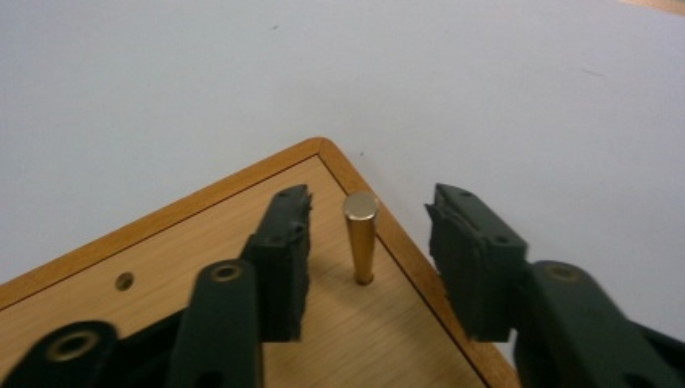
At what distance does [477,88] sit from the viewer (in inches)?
7.17

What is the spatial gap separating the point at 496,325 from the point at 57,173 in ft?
0.635

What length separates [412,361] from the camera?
3.79 inches

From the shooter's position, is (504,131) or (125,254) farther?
(504,131)

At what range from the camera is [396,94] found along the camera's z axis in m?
0.182

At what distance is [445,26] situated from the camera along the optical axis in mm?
211

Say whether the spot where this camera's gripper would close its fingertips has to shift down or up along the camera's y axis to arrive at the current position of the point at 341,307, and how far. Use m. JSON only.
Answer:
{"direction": "down", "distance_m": 0.028}

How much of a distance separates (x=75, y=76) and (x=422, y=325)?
0.748 feet

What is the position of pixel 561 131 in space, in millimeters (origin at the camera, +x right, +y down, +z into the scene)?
(103, -29, 164)

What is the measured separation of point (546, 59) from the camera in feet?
0.629

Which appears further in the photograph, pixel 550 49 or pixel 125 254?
pixel 550 49

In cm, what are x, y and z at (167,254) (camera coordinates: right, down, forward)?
(-5.8, 2.0, 11.6)

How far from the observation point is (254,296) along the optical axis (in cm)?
6.0

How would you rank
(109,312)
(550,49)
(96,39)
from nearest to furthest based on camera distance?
(109,312) < (550,49) < (96,39)

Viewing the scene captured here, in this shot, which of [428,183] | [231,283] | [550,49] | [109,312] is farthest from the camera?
[550,49]

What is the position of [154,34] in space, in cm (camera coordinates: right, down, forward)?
(-11.8, -10.0, 21.8)

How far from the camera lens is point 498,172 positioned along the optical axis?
0.154 metres

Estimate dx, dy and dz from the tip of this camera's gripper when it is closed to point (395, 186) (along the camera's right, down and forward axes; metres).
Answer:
(0.014, -0.010, 0.040)

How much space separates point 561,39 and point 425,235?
0.152 meters

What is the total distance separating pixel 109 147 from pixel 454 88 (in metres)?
0.176

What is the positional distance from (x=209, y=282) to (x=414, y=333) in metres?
0.063

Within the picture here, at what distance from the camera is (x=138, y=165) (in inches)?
6.48

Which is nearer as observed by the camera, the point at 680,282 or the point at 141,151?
the point at 680,282

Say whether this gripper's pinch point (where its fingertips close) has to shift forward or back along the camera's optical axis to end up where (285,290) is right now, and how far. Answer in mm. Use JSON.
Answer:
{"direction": "back", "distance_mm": 43}

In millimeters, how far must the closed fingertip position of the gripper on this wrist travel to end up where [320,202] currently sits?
20

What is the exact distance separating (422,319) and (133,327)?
0.086 metres

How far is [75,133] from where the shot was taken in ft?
0.581
